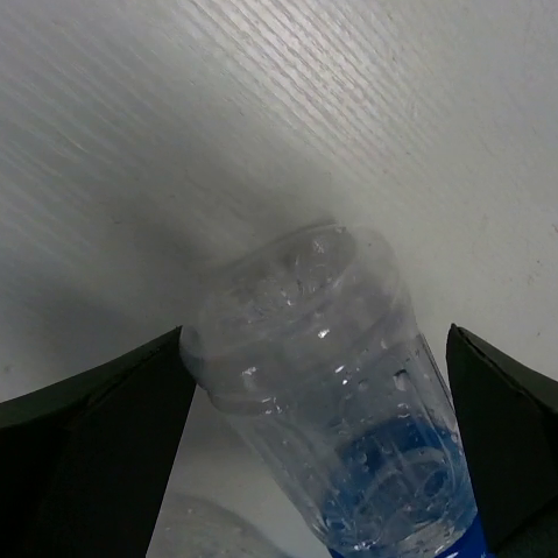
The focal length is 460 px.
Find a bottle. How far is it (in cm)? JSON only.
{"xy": [303, 343], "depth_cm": 15.1}
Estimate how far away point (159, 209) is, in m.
0.139
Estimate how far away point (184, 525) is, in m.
0.187
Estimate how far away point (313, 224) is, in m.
0.152
